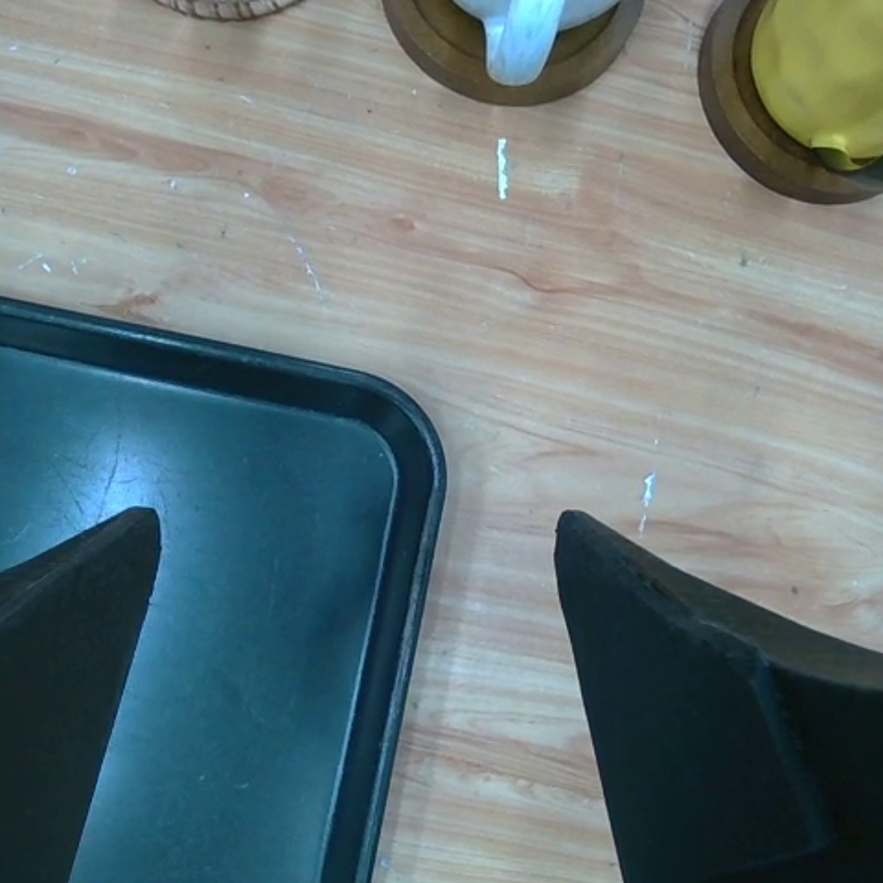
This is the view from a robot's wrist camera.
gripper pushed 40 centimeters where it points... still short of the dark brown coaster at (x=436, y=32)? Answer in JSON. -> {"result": false}
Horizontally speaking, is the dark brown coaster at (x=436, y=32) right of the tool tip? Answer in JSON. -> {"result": true}
